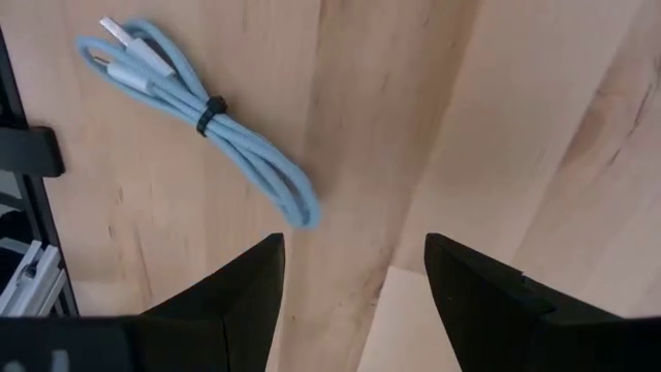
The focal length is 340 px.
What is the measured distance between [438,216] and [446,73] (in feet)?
0.182

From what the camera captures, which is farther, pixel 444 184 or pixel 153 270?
pixel 153 270

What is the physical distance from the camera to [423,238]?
14.2 cm

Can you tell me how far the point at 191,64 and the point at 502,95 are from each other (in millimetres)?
118

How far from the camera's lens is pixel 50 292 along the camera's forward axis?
8.62 inches

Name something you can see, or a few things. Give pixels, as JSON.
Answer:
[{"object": "pale blue-grey cable", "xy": [201, 115]}]

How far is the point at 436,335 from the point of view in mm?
164

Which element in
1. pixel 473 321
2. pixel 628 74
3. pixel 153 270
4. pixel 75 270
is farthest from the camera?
pixel 75 270

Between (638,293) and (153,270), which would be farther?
(153,270)

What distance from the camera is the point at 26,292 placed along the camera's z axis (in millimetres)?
212

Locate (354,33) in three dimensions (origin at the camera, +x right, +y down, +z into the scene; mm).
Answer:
(9, -54, 115)

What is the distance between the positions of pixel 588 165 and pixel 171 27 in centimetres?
16.2

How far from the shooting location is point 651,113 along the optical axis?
4.04 inches

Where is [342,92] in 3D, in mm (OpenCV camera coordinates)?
(5, -36, 125)

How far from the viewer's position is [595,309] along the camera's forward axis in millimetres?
61

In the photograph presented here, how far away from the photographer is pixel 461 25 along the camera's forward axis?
10.6cm

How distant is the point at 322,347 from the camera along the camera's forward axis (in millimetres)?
190
